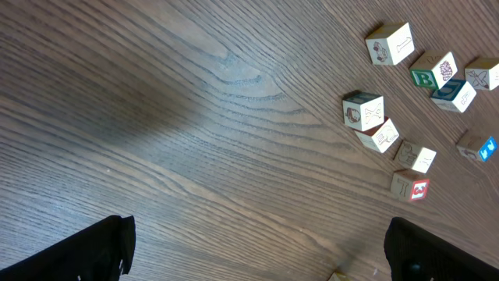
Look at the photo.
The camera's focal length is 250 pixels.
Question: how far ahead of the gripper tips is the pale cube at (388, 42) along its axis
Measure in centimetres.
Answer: 18.9 centimetres.

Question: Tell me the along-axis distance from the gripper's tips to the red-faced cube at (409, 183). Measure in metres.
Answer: 0.202 metres.

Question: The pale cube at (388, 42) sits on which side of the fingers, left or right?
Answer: Right.

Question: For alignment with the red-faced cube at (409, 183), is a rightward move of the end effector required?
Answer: Yes.

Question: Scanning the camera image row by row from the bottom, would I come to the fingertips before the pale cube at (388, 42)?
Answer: Yes.

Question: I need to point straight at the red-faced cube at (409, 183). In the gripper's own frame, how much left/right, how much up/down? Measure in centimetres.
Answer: Right by 20.9 centimetres; down by 12.2 centimetres.

